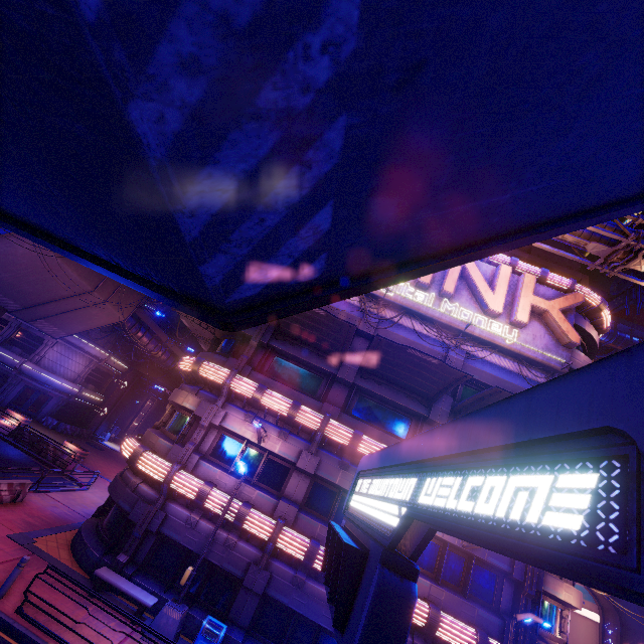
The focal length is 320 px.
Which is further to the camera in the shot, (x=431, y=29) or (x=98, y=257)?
(x=98, y=257)

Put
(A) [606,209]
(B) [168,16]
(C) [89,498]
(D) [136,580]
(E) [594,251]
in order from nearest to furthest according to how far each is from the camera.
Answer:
(B) [168,16], (A) [606,209], (D) [136,580], (E) [594,251], (C) [89,498]

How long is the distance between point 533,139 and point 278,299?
1771 millimetres

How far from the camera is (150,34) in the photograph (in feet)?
2.82

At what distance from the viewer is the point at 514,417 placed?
1.44 metres

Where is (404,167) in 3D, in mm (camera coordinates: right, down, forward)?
(409, -770, 1605)

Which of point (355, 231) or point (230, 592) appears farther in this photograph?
point (230, 592)

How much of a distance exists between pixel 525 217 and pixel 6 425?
1503 inches

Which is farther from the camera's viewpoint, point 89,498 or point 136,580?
point 89,498

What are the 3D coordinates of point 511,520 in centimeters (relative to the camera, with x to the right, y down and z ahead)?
(73, 77, 124)

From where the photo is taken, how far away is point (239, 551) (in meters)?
13.3

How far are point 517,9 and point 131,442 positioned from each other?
18.4 m

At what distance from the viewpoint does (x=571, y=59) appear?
140cm

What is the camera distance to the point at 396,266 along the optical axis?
2.48m

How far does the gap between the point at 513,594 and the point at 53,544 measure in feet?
63.6

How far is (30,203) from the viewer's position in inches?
81.1

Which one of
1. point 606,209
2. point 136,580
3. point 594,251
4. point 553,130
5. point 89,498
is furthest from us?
point 89,498

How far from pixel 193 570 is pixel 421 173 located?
15.4 m

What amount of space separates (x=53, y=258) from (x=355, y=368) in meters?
17.8

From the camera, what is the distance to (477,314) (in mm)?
17594

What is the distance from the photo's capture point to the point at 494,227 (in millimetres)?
2498

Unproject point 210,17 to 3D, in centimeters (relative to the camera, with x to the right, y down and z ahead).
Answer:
(-30, -82, 87)

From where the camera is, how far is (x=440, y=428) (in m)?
2.31
